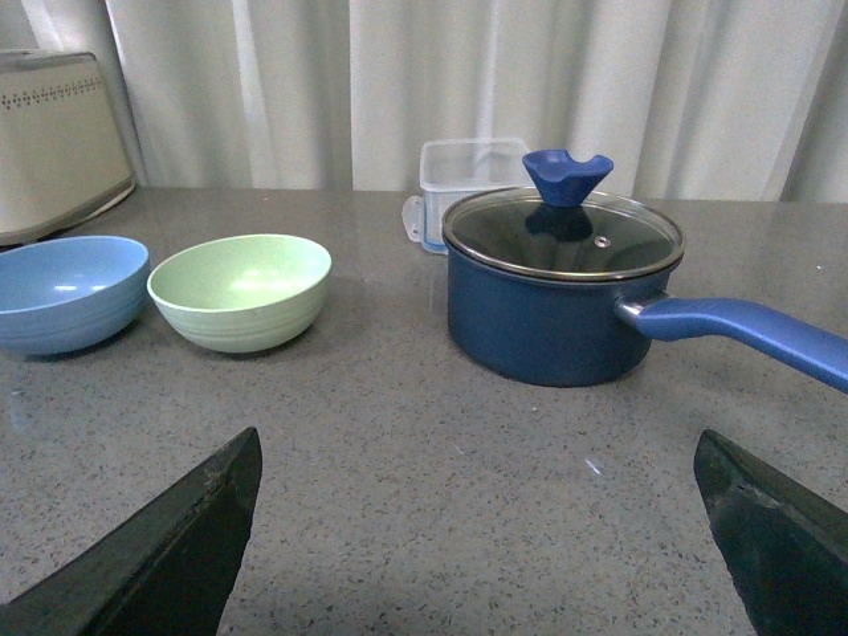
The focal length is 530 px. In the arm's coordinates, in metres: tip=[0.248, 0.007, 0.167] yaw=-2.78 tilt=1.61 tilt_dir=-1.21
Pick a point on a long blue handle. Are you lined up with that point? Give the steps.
Long blue handle: pixel (811, 350)
Where the gripper would land if lowered straight down: below the picture
Gap right in the picture ≈ 0.164 m
Gap up in the picture ≈ 0.126 m
Picture right, in the arm's axes = (cos(yaw), sin(yaw)) = (cos(-2.78), sin(-2.78)) = (-0.935, -0.354)
Picture up, in the arm's axes = (-sin(yaw), cos(yaw)) = (0.354, -0.935)
Move = gap right * picture right + gap up * picture up = 0.164 * (-0.935, -0.354) + 0.126 * (0.354, -0.935) = (-0.109, -0.176) m
Target = tip + move = (0.248, 0.007) + (-0.109, -0.176) = (0.139, -0.169) m
Length of the move = sqrt((-0.109)^2 + (-0.176)^2) = 0.207 m
Lined up (within 0.02 m)? 0.207 >= 0.02, so no
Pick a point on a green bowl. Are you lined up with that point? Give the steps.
Green bowl: pixel (236, 294)
Where the gripper would land if lowered straight down: below the picture
Gap right in the picture ≈ -0.173 m
Gap up in the picture ≈ 0.328 m
Picture right, in the arm's axes = (cos(yaw), sin(yaw)) = (cos(-2.78), sin(-2.78)) = (-0.935, -0.354)
Picture up, in the arm's axes = (-sin(yaw), cos(yaw)) = (0.354, -0.935)
Move = gap right * picture right + gap up * picture up = -0.173 * (-0.935, -0.354) + 0.328 * (0.354, -0.935) = (0.278, -0.245) m
Target = tip + move = (0.248, 0.007) + (0.278, -0.245) = (0.526, -0.238) m
Length of the move = sqrt(0.278^2 + (-0.245)^2) = 0.371 m
Lined up (within 0.02 m)? 0.371 >= 0.02, so no
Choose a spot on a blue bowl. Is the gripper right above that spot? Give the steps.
Blue bowl: pixel (101, 298)
Where the gripper would land if lowered straight down: below the picture
Gap right in the picture ≈ -0.241 m
Gap up in the picture ≈ 0.258 m
Picture right, in the arm's axes = (cos(yaw), sin(yaw)) = (cos(-2.78), sin(-2.78)) = (-0.935, -0.354)
Picture up, in the arm's axes = (-sin(yaw), cos(yaw)) = (0.354, -0.935)
Move = gap right * picture right + gap up * picture up = -0.241 * (-0.935, -0.354) + 0.258 * (0.354, -0.935) = (0.317, -0.156) m
Target = tip + move = (0.248, 0.007) + (0.317, -0.156) = (0.565, -0.149) m
Length of the move = sqrt(0.317^2 + (-0.156)^2) = 0.353 m
Lined up (within 0.02 m)? 0.353 >= 0.02, so no
